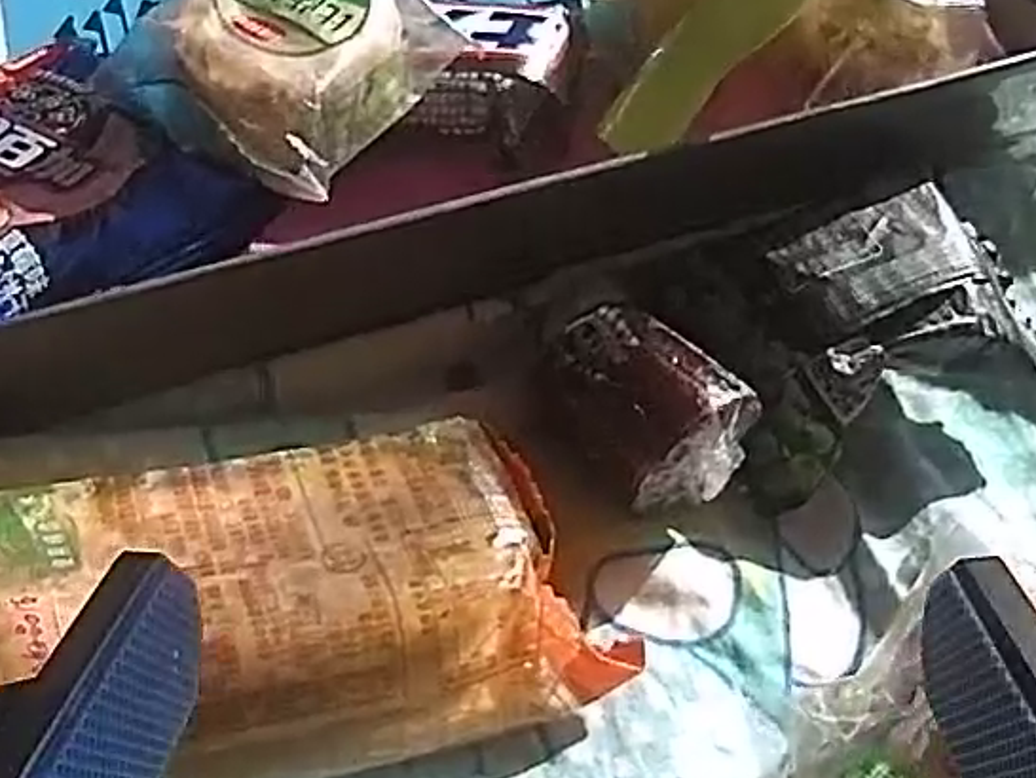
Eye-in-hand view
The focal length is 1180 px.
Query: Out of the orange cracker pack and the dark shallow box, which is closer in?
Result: orange cracker pack
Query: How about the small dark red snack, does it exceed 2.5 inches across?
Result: Nope
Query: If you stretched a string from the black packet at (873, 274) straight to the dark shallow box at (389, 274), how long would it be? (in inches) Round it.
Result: 3
